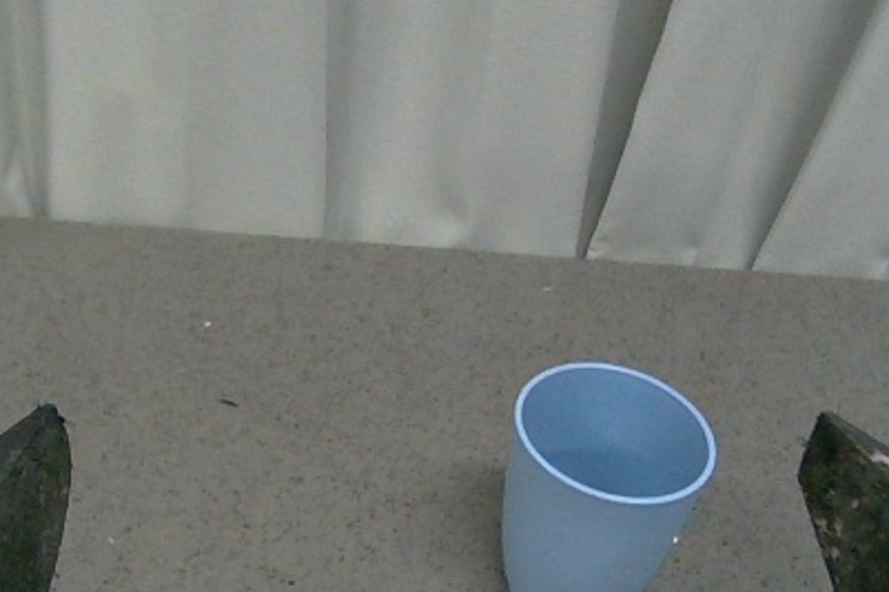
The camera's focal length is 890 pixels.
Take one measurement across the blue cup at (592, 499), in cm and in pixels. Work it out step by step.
Real span ≈ 7.0 cm
Opposite edges: (507, 489), (688, 512)
Span in the image = √((688 − 507)² + (512 − 489)²) = 182 px
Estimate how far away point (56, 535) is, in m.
0.094
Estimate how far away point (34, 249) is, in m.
0.630
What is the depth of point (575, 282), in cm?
63.1
